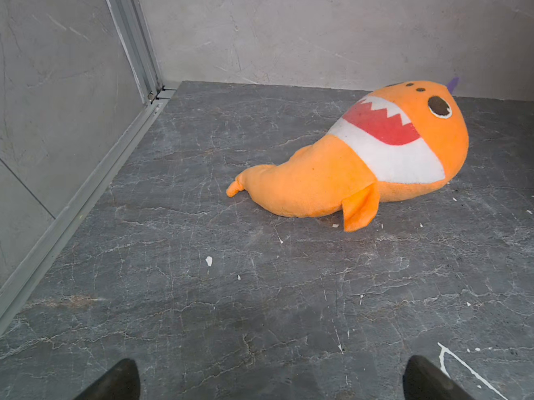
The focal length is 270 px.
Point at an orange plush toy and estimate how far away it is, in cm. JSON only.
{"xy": [389, 153], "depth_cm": 22.6}
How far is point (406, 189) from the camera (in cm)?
23.9
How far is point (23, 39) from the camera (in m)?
0.294
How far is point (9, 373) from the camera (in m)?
0.203
